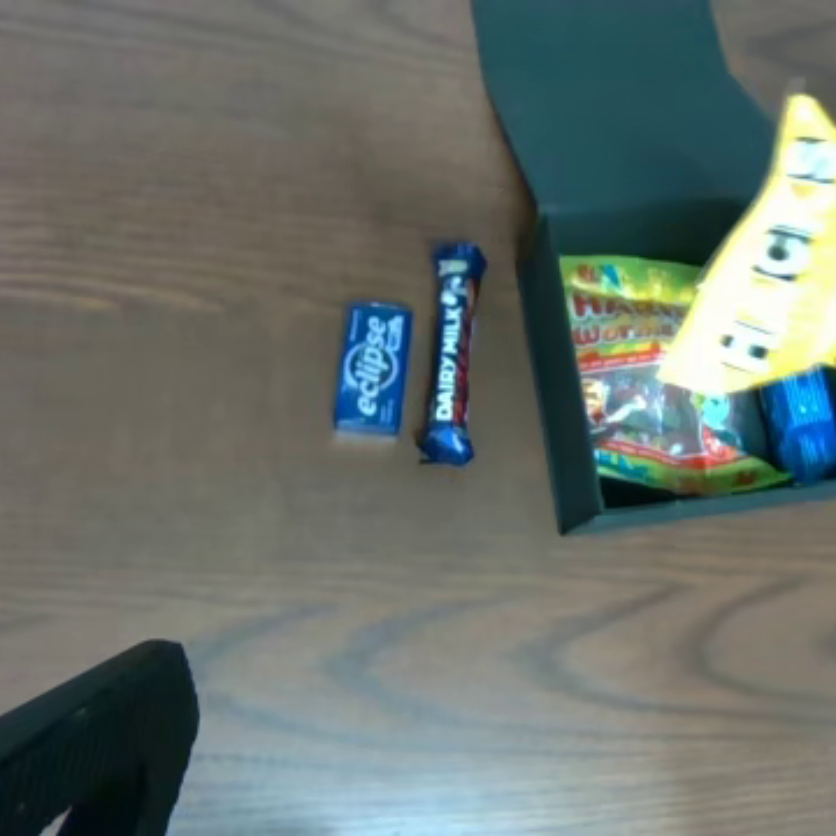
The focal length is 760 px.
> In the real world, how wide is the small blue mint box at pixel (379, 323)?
3.7 centimetres
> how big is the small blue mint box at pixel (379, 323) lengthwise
8.1 centimetres
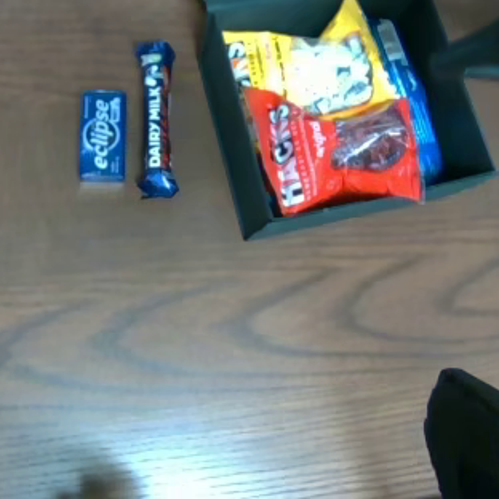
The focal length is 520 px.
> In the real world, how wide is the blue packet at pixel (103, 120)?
3.8 centimetres
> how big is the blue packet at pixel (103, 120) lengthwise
8.2 centimetres
